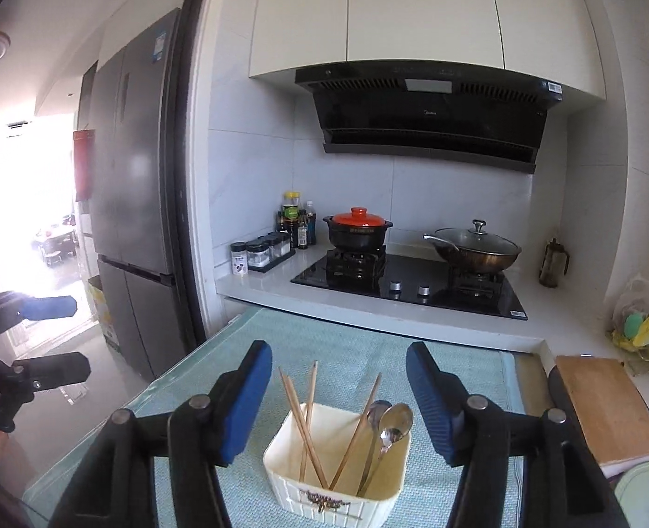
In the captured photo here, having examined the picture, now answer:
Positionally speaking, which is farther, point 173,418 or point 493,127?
point 493,127

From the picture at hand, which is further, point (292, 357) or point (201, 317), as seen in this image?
point (201, 317)

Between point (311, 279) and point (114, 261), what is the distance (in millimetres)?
1046

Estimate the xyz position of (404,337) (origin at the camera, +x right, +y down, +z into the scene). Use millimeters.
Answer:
(209, 192, 711)

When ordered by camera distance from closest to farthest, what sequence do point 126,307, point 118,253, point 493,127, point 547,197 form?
point 493,127, point 547,197, point 118,253, point 126,307

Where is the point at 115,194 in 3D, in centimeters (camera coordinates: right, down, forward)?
(-94.3, -31.4, 100.6)

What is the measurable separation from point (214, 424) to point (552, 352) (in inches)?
29.37

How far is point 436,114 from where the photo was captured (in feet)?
2.846

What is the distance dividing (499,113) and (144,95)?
1.297 meters

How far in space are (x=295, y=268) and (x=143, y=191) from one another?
2.164 feet

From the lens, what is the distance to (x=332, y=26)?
70.8cm

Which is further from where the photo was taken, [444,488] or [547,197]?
[547,197]

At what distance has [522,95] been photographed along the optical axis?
2.046 feet

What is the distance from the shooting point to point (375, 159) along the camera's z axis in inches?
46.18

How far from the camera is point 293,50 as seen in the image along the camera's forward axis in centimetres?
78.4

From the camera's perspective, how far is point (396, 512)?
0.284 metres

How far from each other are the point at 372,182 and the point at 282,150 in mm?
426

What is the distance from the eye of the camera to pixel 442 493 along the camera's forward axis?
30.0 centimetres

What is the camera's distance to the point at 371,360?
2.102 feet

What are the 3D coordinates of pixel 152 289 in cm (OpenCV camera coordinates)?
(-71.3, 10.2, 102.9)

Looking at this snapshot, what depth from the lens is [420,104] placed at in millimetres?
863

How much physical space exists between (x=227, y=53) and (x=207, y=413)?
105.1 centimetres

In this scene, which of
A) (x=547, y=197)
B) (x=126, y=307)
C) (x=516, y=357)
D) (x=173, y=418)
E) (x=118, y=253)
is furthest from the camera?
(x=126, y=307)
